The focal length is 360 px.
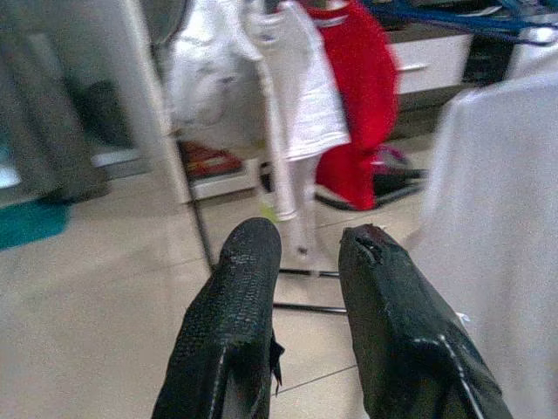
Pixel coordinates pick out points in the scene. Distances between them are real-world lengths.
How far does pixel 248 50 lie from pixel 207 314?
58.8 centimetres

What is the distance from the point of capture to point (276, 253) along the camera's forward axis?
3.18 inches

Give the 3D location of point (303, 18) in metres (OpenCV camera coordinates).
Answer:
(0.033, -0.316, 0.586)

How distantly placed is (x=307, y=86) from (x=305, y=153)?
0.115m

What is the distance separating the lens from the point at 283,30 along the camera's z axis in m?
0.640

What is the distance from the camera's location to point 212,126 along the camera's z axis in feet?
2.251

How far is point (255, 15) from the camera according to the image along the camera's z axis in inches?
27.43

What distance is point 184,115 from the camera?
67.1 cm

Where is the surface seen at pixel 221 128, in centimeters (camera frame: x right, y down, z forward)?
(-12.2, -15.7, 69.6)

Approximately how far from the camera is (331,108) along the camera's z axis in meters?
0.624

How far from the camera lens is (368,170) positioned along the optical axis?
2.352ft

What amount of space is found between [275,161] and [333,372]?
0.594 meters

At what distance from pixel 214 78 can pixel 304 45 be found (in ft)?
0.548

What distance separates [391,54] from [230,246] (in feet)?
1.982

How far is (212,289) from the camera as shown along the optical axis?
6.8 cm

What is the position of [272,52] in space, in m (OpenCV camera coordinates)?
(-0.023, -0.302, 0.683)

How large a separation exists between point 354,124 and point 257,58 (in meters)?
0.211

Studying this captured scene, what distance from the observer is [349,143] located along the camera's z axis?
686mm
